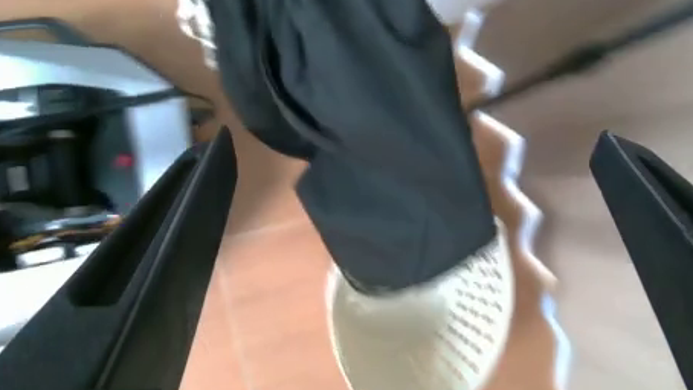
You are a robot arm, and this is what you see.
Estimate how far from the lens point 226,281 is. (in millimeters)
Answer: 1224mm
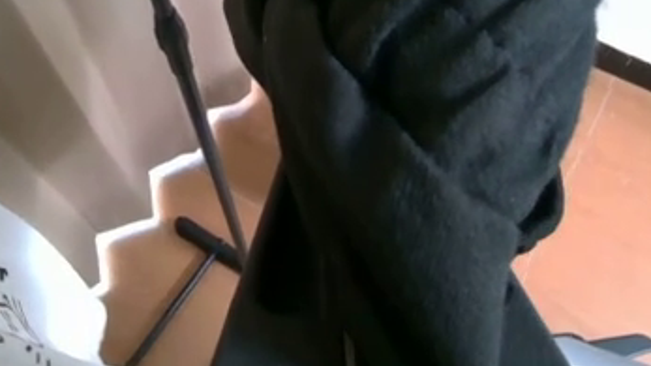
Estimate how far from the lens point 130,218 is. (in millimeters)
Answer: 1362mm
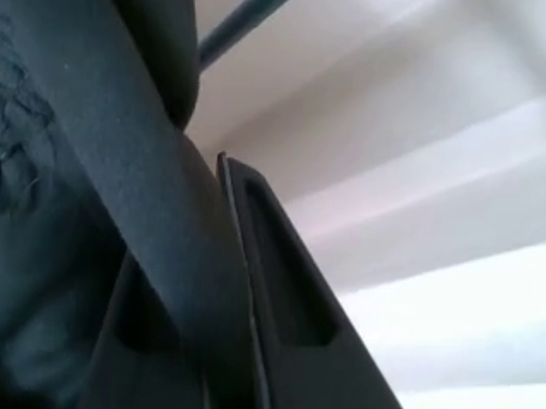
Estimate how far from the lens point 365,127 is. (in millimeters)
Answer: 713mm
